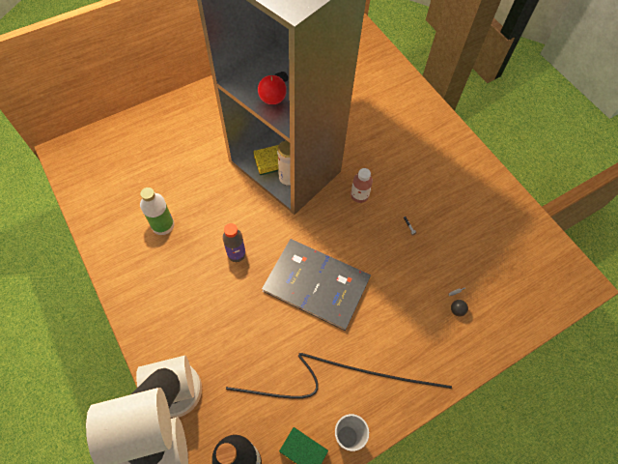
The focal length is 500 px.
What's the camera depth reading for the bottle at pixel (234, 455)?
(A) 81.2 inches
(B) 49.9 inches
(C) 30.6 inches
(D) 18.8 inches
(C)
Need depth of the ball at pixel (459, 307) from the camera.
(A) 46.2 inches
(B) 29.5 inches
(A)
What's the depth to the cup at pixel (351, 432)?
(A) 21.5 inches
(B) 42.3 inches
(B)
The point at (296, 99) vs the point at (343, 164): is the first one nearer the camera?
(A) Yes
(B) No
(A)
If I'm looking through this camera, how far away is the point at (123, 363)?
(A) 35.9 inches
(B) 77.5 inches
(B)
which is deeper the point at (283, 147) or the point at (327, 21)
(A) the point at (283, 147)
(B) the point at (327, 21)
(A)
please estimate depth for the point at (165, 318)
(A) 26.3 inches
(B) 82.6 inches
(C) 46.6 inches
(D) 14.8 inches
(C)
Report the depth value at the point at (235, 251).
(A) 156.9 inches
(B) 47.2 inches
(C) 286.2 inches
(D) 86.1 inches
(B)
